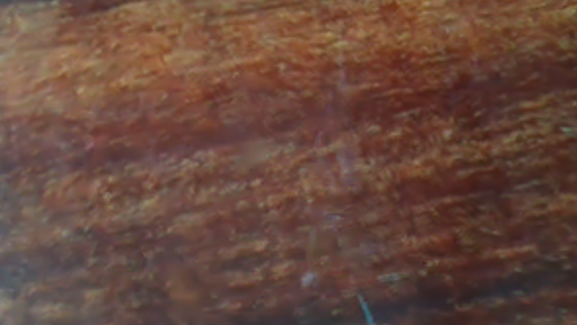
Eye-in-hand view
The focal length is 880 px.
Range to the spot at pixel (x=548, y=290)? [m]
0.306
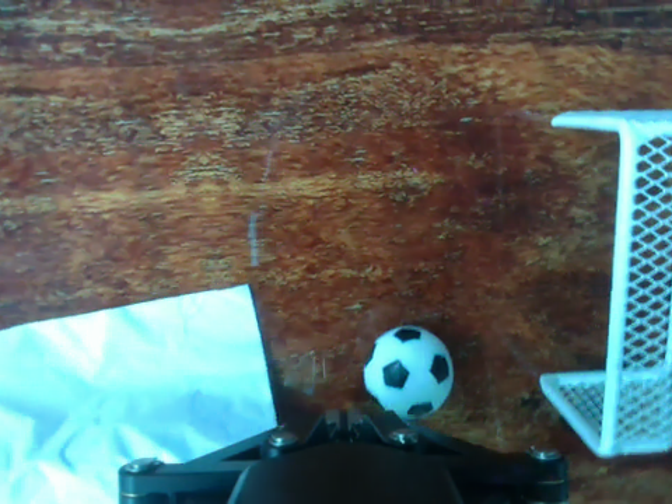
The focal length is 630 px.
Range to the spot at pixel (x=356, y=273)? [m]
0.262
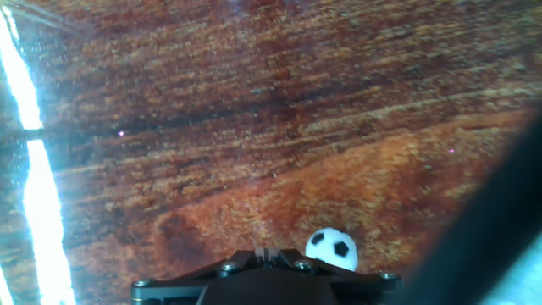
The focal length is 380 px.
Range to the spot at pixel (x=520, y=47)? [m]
0.273
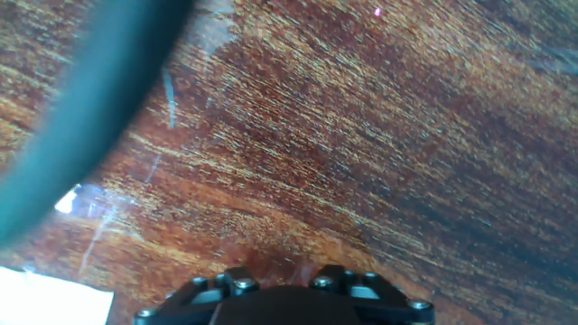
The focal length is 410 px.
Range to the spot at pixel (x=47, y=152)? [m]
0.220
